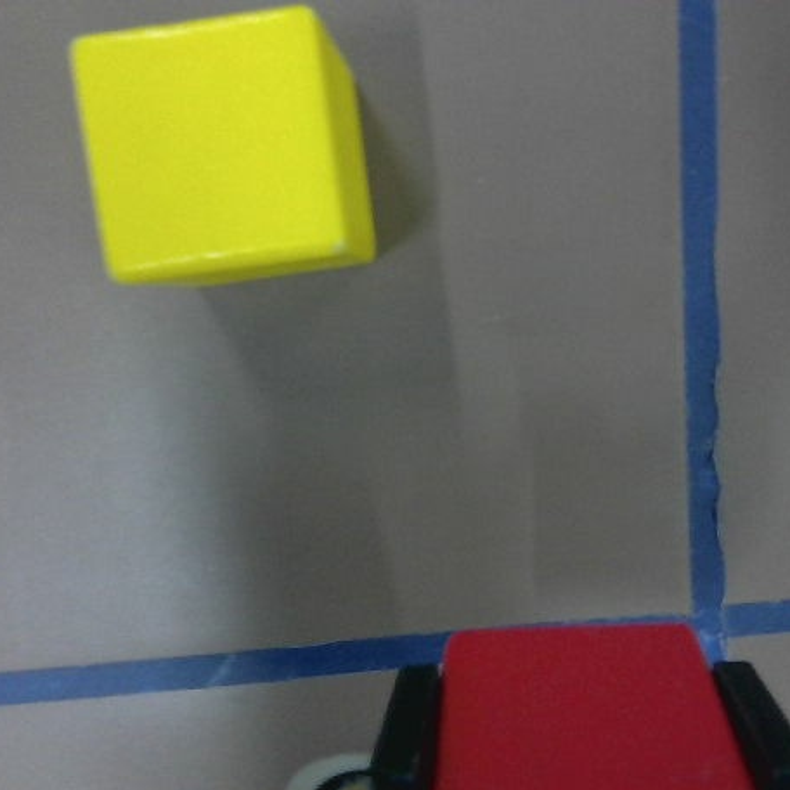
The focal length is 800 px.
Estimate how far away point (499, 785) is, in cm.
12.1
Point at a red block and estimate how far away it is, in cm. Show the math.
Location: (581, 728)
Edges: (440, 728), (730, 728)
Size in pixels = 730 - 440 = 290 px
Real size ~ 4.8 cm
Depth = focal length * real size / size in pixels = 800 * 4.8 / 290 = 13.2 cm
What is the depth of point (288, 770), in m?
0.215
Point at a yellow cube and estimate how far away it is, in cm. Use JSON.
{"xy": [222, 137], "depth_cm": 15.4}
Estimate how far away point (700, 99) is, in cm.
18.8
